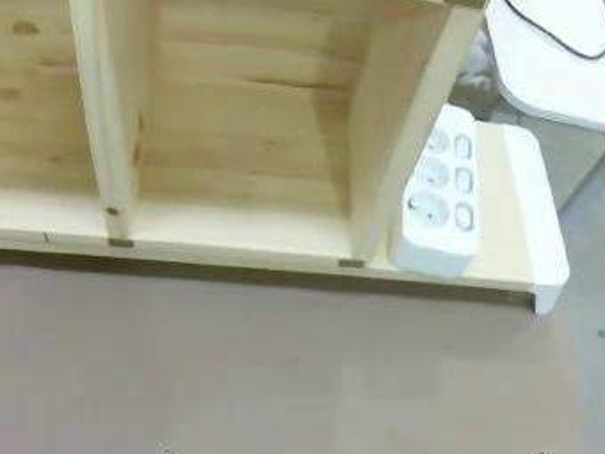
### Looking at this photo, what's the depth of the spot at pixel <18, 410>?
Roughly 0.482 metres from the viewpoint.

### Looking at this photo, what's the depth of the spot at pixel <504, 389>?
Roughly 0.556 metres from the viewpoint.

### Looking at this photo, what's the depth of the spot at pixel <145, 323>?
Roughly 0.542 metres from the viewpoint.

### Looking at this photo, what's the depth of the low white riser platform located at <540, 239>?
Roughly 0.594 metres from the viewpoint.

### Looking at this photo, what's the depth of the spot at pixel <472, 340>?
Roughly 0.579 metres from the viewpoint.

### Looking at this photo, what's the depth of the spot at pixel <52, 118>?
Roughly 0.563 metres from the viewpoint.

